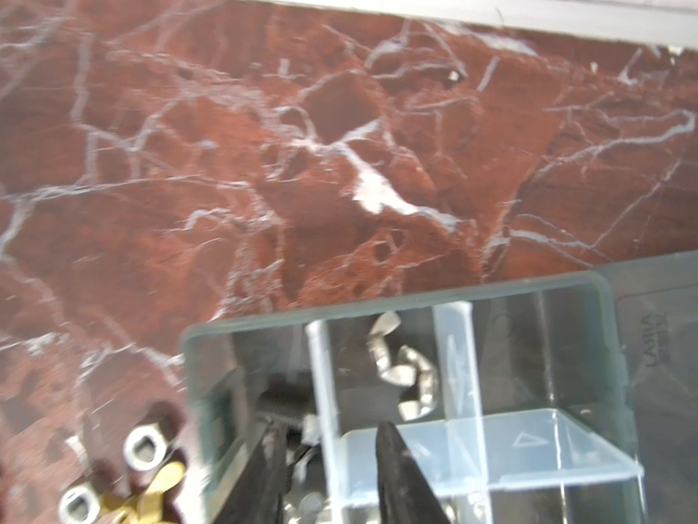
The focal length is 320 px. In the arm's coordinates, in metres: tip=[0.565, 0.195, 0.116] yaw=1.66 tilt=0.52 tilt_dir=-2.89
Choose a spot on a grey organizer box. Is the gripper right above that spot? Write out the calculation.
Grey organizer box: at (376, 307)
Going straight down, the gripper lands at: (333, 380)
Error right in the picture ≈ 0.019 m
Error up in the picture ≈ 0.029 m
Picture right, in the arm's axes = (cos(yaw), sin(yaw)) = (cos(1.66), sin(1.66)) = (-0.089, 0.996)
Picture up, in the arm's axes = (-sin(yaw), cos(yaw)) = (-0.996, -0.089)
Move = error right · picture right + error up · picture up = 0.019 · (-0.089, 0.996) + 0.029 · (-0.996, -0.089) = (-0.031, 0.016) m
Target = tip + move = (0.565, 0.195) + (-0.031, 0.016) = (0.534, 0.211) m
Length of the move = √((-0.031)² + 0.016²) = 0.035 m
Lined up (within 0.02 m)? 0.035 ≥ 0.02, so no
